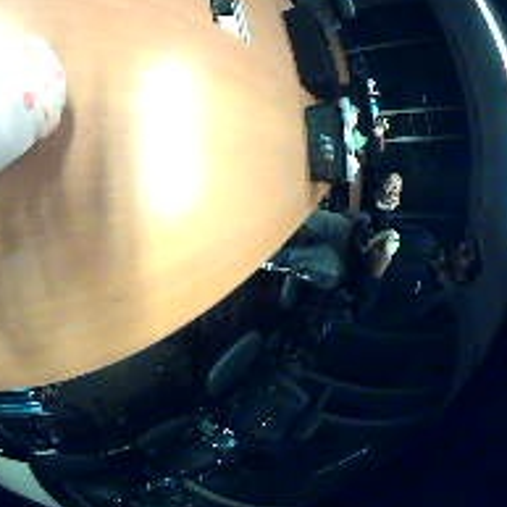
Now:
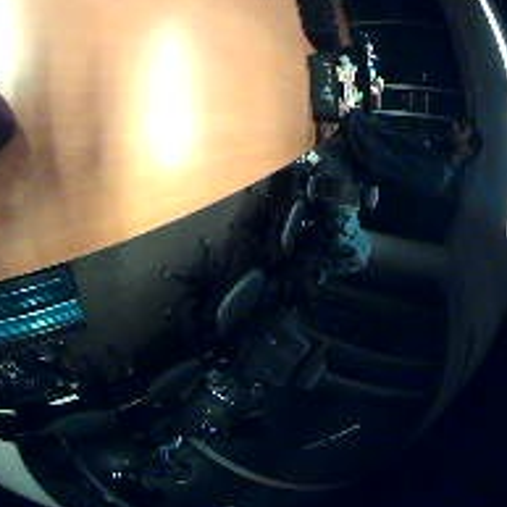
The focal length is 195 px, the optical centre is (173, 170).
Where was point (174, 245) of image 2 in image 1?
hidden
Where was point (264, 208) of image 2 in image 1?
hidden
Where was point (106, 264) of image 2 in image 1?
hidden
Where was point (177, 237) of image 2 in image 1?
hidden
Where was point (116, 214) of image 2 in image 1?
[53, 362]
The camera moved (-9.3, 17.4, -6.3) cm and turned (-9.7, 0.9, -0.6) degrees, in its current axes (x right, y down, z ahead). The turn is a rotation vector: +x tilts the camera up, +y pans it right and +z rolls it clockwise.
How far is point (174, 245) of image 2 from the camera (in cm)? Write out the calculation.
Match in image 1: hidden, so can't triangulate
Depth by eye: about 136.0 cm
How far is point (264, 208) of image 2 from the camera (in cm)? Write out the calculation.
Match in image 1: hidden, so can't triangulate
Depth by eye: about 216.5 cm
